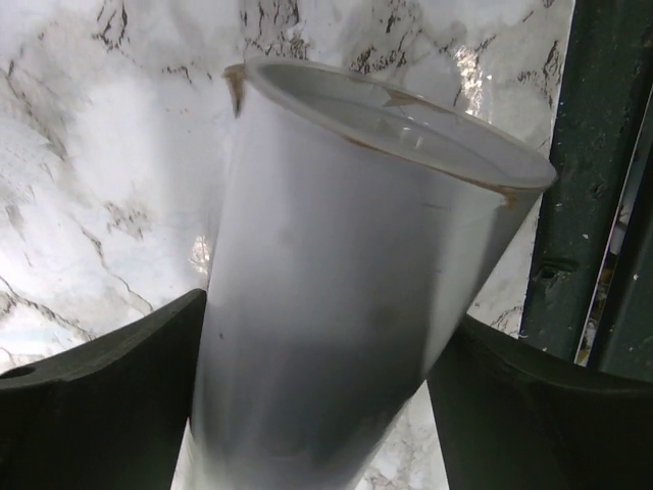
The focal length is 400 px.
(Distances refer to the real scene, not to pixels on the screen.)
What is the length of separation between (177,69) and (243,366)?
85 mm

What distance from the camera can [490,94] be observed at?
0.372 ft

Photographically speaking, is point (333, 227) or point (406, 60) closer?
point (333, 227)

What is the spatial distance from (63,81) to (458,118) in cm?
11.7

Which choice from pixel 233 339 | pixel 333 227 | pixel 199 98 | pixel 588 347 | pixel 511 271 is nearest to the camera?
pixel 333 227

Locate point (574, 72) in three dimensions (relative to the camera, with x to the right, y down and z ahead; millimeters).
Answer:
(70, -51, 113)

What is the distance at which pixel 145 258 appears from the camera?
0.149 meters

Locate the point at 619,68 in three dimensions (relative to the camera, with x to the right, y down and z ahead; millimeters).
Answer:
(82, -51, 112)

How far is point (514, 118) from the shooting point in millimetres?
116

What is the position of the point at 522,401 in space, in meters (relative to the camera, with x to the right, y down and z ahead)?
(0.034, 0.027, 0.070)

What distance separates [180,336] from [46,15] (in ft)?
0.318

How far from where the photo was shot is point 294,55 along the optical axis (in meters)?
0.111

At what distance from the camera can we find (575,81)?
11.4 centimetres

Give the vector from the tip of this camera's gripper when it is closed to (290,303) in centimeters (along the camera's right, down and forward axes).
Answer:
(-0.2, -0.7, -6.4)

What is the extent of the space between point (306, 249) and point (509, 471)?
5.8cm

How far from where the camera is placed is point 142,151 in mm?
127

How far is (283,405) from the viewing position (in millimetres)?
98

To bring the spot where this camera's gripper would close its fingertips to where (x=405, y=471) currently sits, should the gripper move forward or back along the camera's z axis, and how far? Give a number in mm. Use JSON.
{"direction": "forward", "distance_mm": 61}

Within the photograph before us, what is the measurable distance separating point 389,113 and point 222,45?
1.98 inches

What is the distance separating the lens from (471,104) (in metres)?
0.115

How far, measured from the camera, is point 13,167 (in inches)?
5.22

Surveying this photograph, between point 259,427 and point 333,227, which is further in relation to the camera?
point 259,427

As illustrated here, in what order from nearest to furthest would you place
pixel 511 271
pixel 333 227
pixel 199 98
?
pixel 333 227, pixel 199 98, pixel 511 271

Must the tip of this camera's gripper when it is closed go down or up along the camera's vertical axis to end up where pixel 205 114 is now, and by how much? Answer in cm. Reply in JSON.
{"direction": "up", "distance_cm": 6.0}

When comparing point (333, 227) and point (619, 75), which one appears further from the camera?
point (619, 75)

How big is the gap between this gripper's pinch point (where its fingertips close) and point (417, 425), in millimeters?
91

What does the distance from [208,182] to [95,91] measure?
0.136 ft
